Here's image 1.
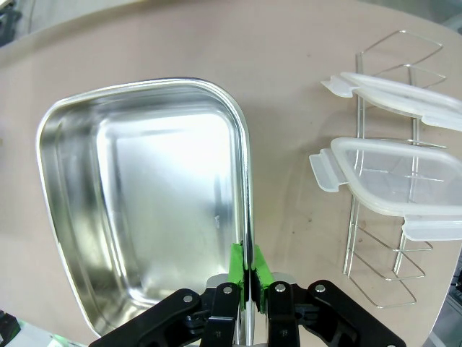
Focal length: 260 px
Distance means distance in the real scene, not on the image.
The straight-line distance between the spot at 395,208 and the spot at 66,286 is 495 mm.
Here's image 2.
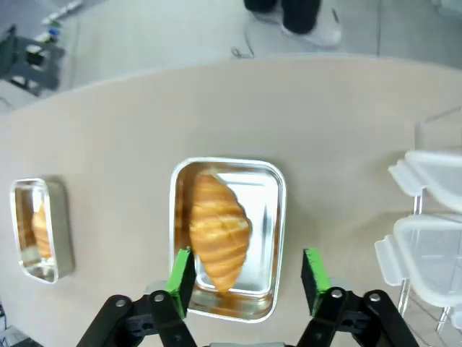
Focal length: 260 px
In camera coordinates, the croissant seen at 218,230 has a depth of 298 mm.
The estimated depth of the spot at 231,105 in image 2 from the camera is 329 mm.
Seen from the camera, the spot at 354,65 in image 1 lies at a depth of 290 mm.
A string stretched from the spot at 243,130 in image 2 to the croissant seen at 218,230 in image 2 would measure 127 mm.
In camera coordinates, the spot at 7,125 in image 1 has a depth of 340 mm.
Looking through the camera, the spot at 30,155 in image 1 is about 345 mm away.
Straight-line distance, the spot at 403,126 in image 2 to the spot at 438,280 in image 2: 198 mm.
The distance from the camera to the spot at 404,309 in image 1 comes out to 332 mm.
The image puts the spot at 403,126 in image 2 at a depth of 278 mm.
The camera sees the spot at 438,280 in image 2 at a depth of 161 mm.
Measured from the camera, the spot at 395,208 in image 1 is 164 mm away.
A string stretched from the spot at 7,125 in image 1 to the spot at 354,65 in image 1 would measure 566 mm.
